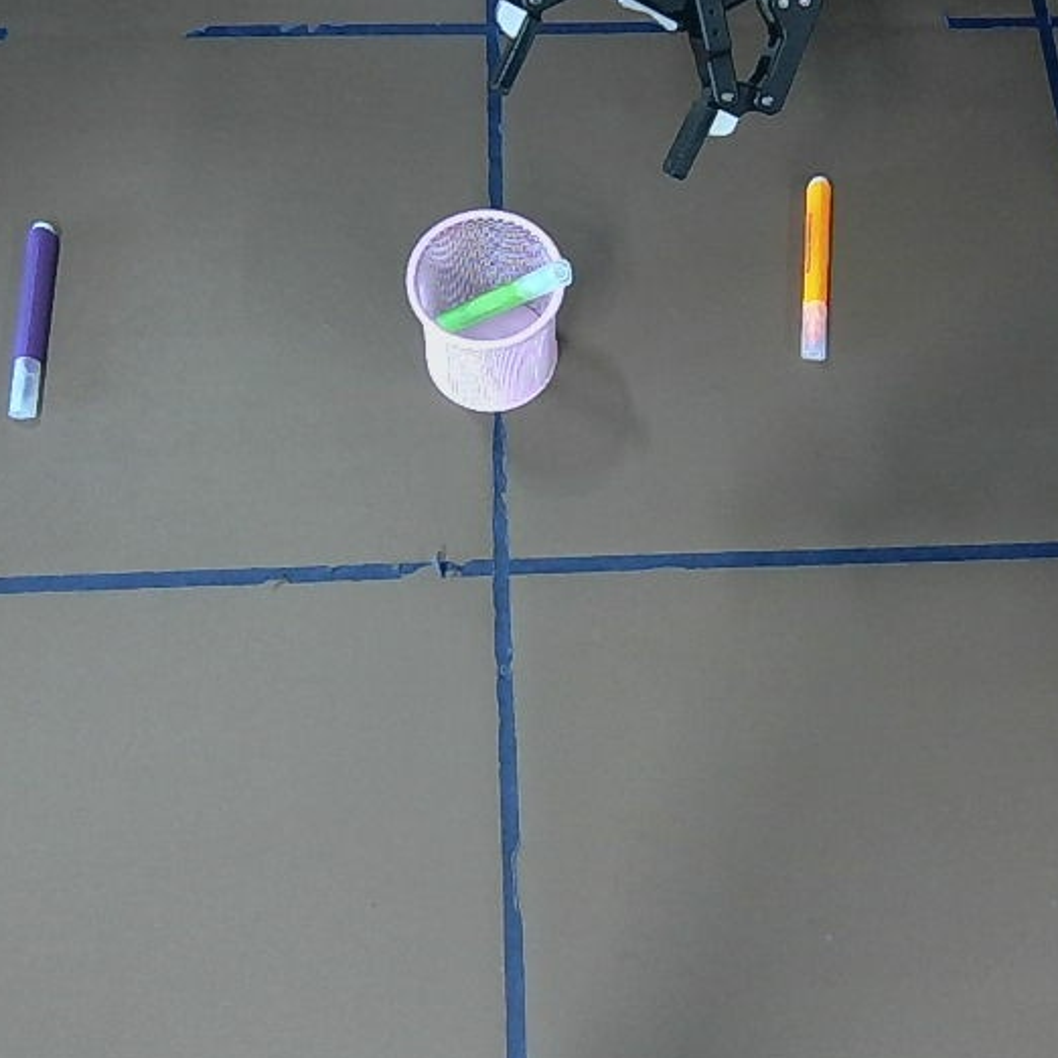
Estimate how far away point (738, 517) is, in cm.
85.3
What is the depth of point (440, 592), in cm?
82.6
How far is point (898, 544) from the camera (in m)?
0.851
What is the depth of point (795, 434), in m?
0.880
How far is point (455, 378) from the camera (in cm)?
85.6
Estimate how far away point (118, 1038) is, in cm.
72.4
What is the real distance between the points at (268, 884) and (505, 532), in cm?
23.6
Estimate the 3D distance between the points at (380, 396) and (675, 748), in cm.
28.2
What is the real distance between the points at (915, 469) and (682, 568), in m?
0.164
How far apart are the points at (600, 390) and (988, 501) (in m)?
0.250
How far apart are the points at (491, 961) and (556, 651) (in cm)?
17.1
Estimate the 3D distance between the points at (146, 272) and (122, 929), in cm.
39.9
